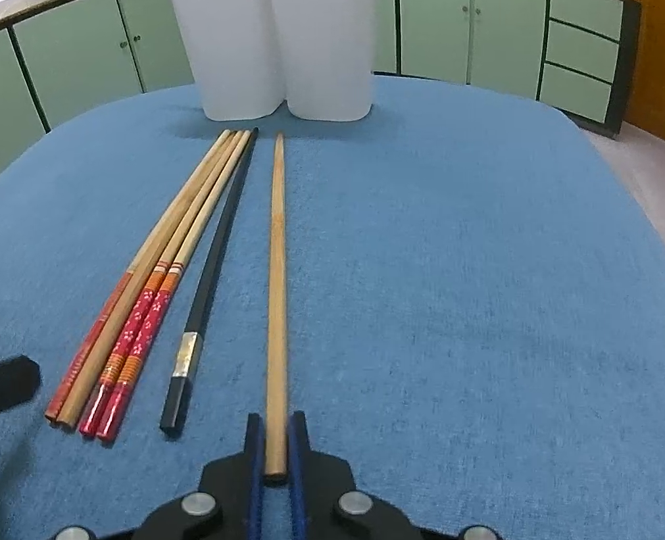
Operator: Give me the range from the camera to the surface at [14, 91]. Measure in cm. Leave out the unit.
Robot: 98.1
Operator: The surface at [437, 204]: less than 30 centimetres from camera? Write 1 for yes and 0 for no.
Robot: 1
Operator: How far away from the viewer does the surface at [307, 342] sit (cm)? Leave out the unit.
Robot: 14.8
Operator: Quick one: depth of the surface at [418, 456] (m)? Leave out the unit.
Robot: 0.114
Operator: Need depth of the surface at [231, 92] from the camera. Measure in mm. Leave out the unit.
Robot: 297
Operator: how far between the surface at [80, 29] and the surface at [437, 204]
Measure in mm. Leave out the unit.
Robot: 1639
